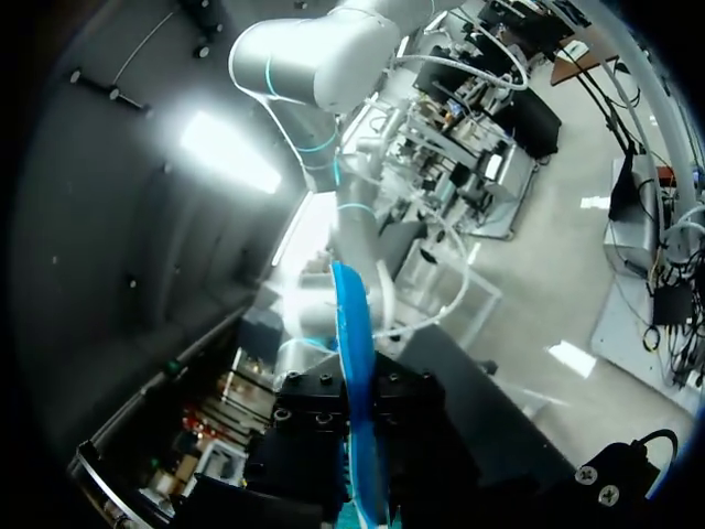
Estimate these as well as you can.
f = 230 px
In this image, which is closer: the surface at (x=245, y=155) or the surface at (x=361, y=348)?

the surface at (x=361, y=348)

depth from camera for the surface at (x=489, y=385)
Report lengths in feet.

1.0 ft

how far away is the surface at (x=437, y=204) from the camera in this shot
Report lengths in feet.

10.3 ft

